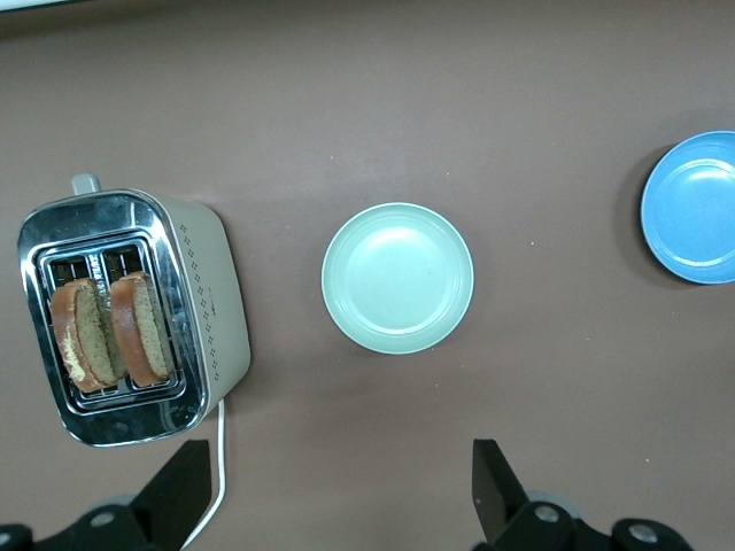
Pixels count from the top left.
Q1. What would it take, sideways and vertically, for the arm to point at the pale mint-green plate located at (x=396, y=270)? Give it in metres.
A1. 0.044 meters right / 0.038 meters up

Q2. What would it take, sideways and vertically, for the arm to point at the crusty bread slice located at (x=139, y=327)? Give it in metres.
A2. 0.195 meters left / 0.001 meters up

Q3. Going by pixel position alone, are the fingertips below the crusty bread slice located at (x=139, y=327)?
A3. yes

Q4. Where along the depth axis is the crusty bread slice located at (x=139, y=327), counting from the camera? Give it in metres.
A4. 0.391 meters

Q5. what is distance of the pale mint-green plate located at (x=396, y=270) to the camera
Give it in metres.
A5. 0.596 meters

